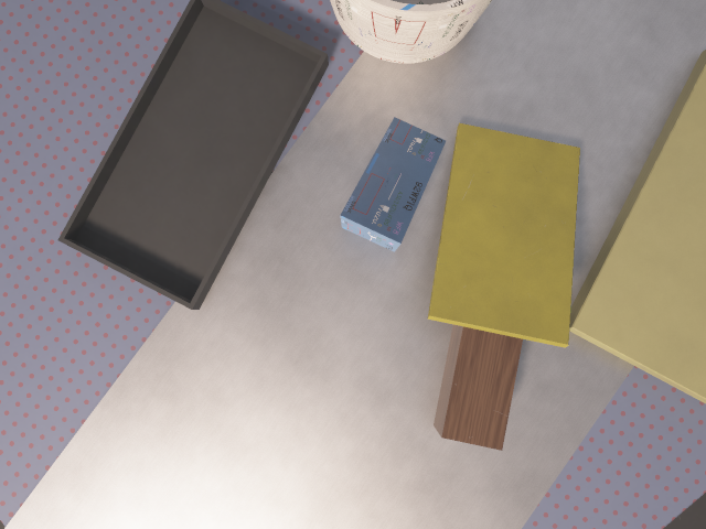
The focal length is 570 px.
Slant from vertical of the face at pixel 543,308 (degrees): 73
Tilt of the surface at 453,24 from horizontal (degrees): 84
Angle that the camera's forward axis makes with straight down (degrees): 4
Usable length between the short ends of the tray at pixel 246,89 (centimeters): 20
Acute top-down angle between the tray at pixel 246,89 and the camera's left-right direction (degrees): 63
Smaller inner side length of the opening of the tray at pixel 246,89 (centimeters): 10
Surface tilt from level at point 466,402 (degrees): 0
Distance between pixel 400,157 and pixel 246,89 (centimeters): 13
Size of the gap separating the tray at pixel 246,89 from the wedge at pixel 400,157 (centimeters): 6
